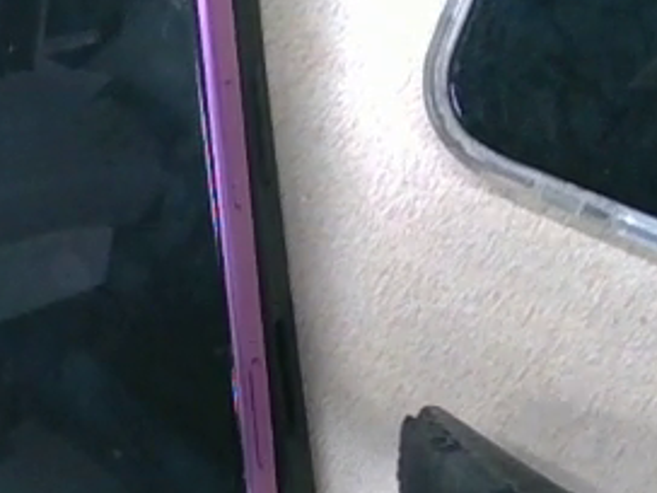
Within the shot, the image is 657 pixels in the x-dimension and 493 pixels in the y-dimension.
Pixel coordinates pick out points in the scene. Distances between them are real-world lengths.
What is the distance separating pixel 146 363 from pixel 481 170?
0.059 m

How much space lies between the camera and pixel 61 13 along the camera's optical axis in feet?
0.511

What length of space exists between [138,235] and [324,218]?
30 mm

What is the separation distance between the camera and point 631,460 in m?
0.163

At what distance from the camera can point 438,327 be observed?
168mm

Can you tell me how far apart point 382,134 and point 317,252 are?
22mm

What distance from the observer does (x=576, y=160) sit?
0.484 ft

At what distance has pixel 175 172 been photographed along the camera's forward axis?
0.509 feet

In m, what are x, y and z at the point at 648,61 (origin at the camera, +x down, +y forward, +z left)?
(-0.023, 0.142, -0.040)

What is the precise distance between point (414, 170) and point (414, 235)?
0.010m

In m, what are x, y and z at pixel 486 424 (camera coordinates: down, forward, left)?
(0.028, 0.169, -0.024)

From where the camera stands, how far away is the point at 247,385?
16.1 cm

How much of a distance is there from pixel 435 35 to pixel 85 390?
0.257 ft

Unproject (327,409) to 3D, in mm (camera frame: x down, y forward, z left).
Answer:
(27, 177, 1)

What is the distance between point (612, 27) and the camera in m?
0.143

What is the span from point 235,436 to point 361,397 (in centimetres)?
2.4

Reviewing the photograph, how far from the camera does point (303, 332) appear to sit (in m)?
0.175

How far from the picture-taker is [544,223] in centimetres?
16.0
